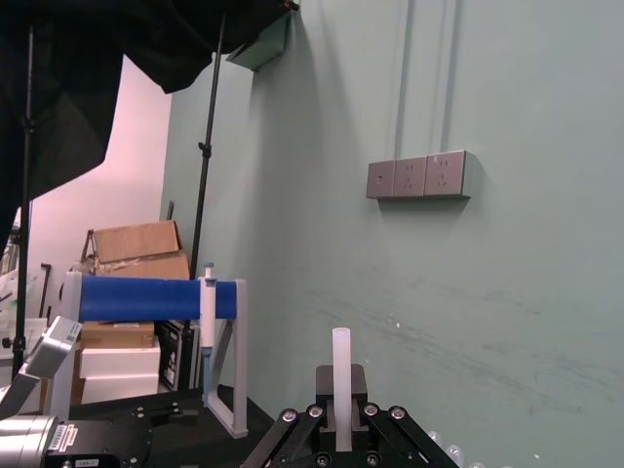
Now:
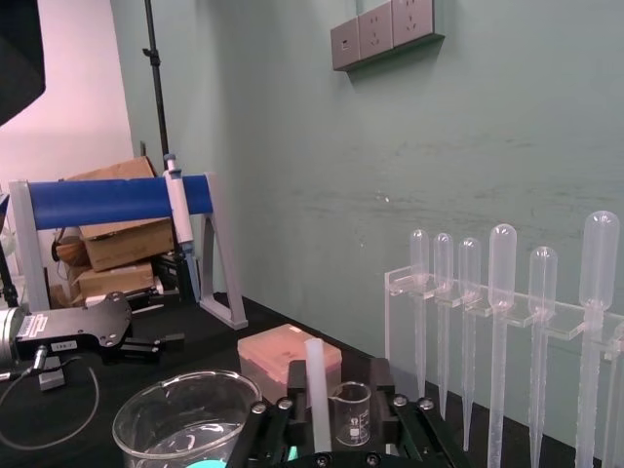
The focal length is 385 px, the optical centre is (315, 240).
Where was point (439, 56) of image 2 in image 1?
[463, 212]
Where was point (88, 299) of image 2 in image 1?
[86, 352]
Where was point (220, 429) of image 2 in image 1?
out of view
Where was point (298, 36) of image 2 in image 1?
[338, 157]
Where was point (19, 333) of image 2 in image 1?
[50, 446]
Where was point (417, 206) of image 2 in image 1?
[426, 339]
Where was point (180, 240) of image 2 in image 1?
[202, 344]
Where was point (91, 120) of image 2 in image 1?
[129, 174]
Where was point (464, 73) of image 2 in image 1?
[484, 233]
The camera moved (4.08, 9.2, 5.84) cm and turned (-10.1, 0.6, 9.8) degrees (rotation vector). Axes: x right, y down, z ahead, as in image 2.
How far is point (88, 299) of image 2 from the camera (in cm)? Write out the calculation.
In image 1: (86, 352)
Lens distortion: small
Corrected for the turn = (86, 352) rotated by (10.1, -0.6, -9.8) degrees = (106, 318)
Disparity in y = 318 − 299 = 19 px
Pixels from centre = 318 − 240 = 78 px
Depth = (focal length × move down − pixels from centre × move ahead) ÷ disparity = (385 × 9.2 − 78 × 5.84) ÷ 19 = (3542 − 455.52) ÷ 19 = 3086.48 ÷ 19 = 162.4 cm
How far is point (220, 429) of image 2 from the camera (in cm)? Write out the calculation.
In image 1: out of view, so can't triangulate
Estimated depth ≈ 29.6 cm
